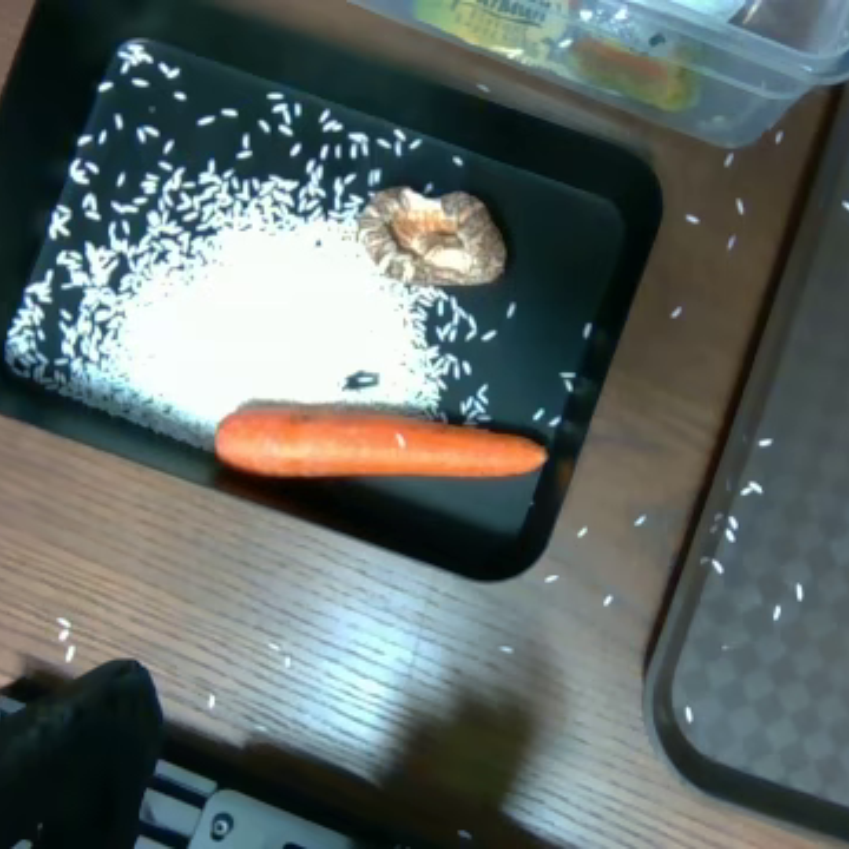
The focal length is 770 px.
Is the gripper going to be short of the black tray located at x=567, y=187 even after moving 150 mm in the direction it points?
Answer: Yes.
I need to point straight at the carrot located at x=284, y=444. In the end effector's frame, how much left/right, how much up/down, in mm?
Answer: 99 mm left, 75 mm down.
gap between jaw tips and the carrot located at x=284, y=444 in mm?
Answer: Approximately 245 mm.
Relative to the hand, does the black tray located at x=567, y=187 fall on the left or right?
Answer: Right.
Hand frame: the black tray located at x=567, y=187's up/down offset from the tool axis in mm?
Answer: 16 mm up.
